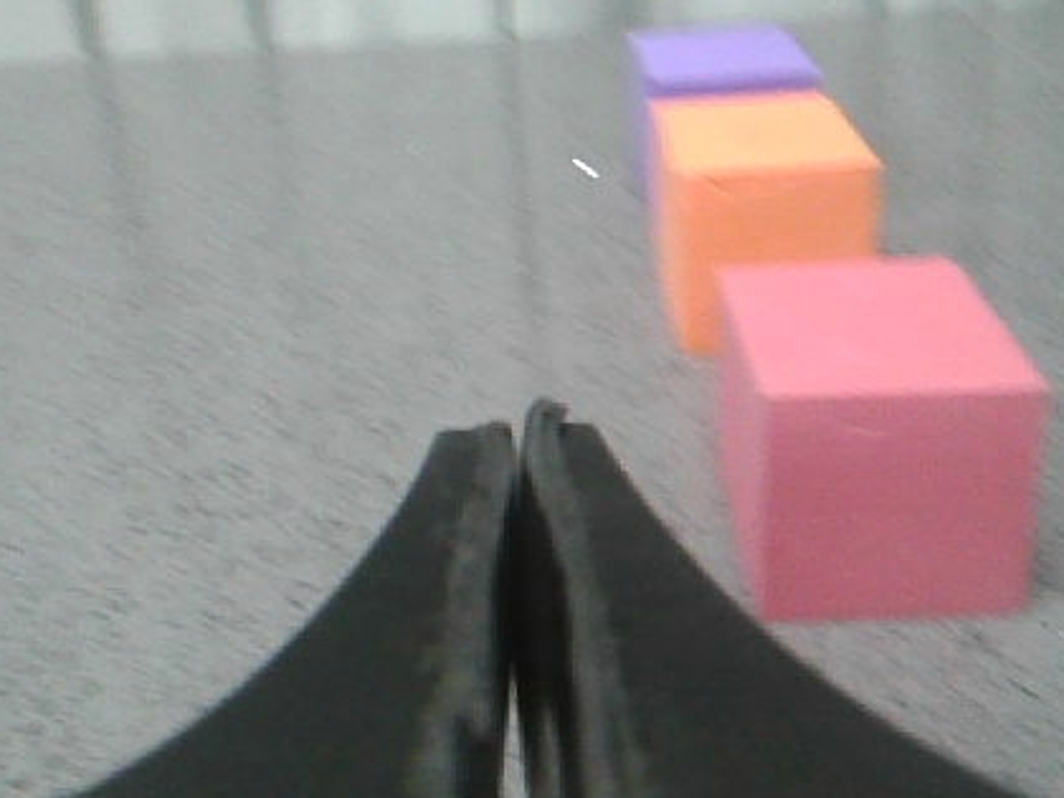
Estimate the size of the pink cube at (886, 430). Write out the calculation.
True span ≈ 8.6 cm
Opposite edges: (886, 259), (886, 616)
Span in the image = 616 − 259 = 357 px
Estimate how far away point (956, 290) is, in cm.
30.2
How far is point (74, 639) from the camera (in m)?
0.30
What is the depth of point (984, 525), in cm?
27.6
